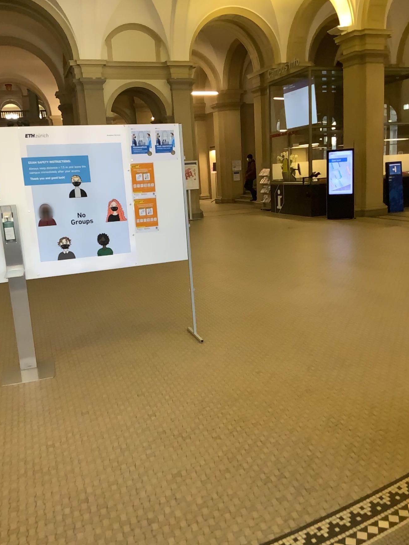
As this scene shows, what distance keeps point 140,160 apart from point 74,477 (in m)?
2.58

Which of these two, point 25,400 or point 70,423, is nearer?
point 70,423

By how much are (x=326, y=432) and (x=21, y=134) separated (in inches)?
120

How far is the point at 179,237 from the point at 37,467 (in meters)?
2.31

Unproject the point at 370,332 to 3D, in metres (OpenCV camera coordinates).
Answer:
(1.47, 0.53, 4.38)

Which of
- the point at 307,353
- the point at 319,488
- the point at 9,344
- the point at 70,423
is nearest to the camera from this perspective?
the point at 319,488

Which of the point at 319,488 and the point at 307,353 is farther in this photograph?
the point at 307,353

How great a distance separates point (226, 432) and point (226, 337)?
159 cm

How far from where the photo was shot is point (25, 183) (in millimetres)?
3874

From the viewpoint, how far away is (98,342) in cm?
454

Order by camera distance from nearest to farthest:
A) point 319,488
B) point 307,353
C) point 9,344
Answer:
point 319,488 < point 307,353 < point 9,344

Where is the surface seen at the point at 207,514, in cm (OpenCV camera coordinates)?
(1, 108, 224)

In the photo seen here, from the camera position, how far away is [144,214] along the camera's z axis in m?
4.28

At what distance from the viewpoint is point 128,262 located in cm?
425

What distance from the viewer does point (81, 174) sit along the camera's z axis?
4.03m

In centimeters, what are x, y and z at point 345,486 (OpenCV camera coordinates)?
(67, 101, 237)

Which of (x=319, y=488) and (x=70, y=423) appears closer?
(x=319, y=488)

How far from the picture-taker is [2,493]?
97.4 inches

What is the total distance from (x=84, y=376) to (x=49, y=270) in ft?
2.97

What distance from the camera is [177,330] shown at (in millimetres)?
4694

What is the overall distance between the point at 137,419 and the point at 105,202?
187cm

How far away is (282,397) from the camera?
10.8 ft

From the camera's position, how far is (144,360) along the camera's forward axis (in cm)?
407
